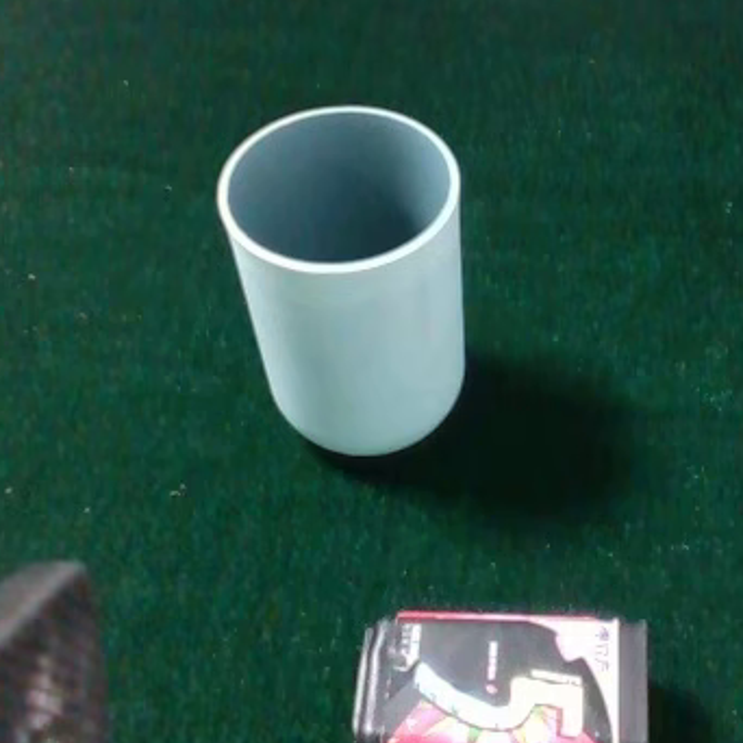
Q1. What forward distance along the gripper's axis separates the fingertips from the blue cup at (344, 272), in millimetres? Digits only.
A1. 247

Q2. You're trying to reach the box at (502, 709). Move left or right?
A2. left

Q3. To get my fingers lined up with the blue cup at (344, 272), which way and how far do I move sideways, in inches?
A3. left: 2.5

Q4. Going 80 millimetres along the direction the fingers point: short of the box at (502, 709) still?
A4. yes

